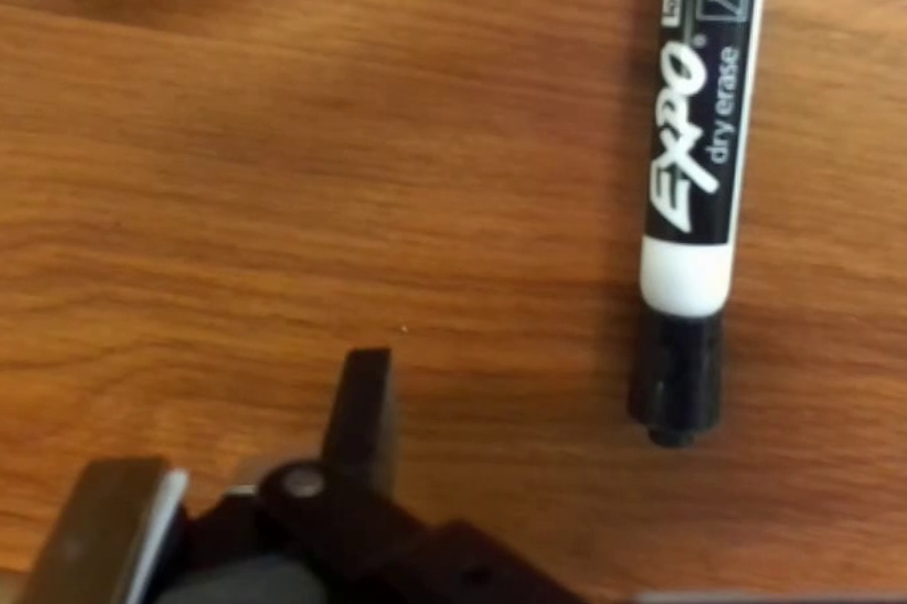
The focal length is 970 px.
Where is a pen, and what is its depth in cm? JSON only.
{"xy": [701, 186], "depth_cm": 18.4}
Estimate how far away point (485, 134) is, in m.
0.198
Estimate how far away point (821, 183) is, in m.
0.197
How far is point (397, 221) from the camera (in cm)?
20.3
